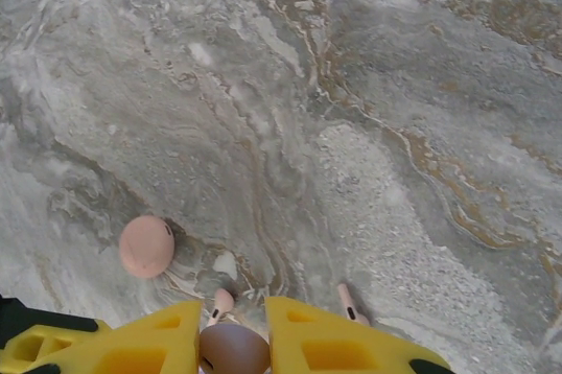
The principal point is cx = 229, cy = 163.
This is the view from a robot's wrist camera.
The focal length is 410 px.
> Locate the pale pink earbud relative to the gripper fingertips. Express the answer as x, y, z in cm on the camera axes x right, y down, z forward.
(7.1, 4.7, 15.0)
